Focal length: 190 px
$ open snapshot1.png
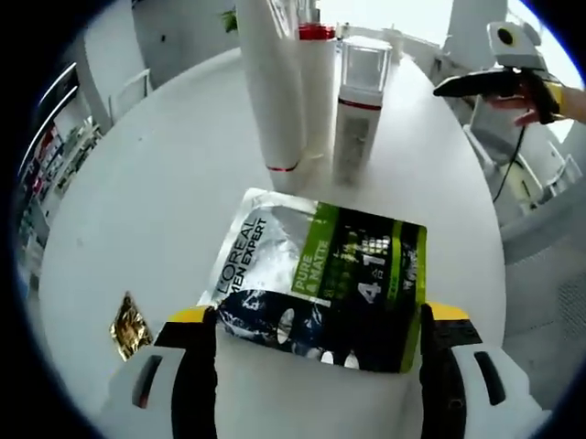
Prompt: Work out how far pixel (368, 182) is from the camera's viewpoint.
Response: 17.4 cm

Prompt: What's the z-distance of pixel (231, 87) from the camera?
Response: 32.5 cm

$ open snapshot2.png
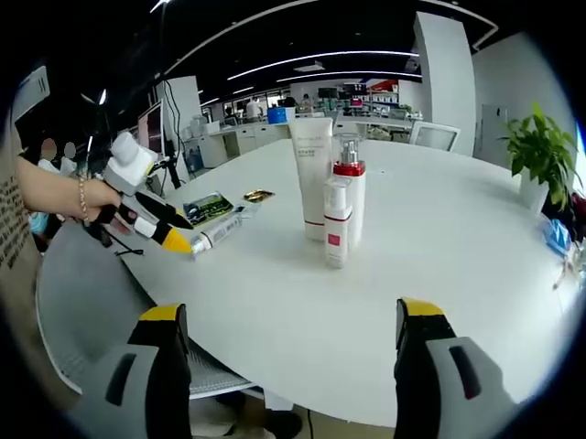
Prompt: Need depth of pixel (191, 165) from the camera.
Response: 360.9 cm

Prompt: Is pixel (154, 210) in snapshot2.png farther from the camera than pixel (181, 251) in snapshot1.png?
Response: Yes

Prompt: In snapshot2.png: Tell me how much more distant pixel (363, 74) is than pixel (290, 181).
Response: 367.9 cm

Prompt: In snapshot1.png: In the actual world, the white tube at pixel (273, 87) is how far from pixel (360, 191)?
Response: 11.7 cm

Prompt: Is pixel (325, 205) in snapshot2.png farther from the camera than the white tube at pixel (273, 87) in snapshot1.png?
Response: Yes

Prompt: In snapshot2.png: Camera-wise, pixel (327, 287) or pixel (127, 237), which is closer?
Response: Pixel (327, 287)

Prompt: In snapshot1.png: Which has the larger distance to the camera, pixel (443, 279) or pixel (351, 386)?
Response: Pixel (443, 279)

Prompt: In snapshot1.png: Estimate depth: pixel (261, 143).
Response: 11.9 cm

